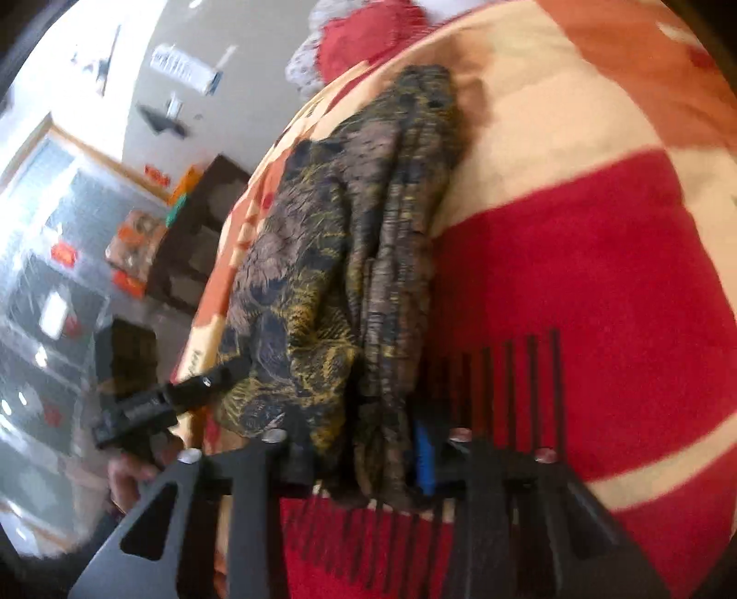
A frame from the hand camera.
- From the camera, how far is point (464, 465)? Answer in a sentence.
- Relative to the camera, point (464, 465) sits at a depth of 2.8 inches.
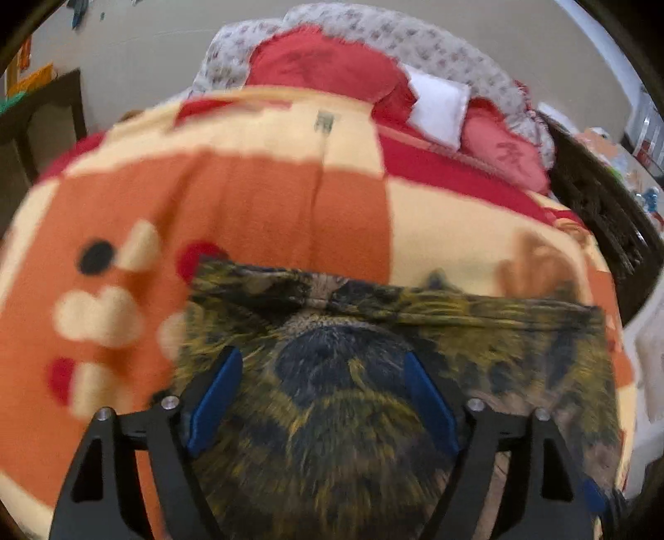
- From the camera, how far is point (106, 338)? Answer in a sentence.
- Relative to the camera, point (106, 338) sits at a depth of 3.5 inches.
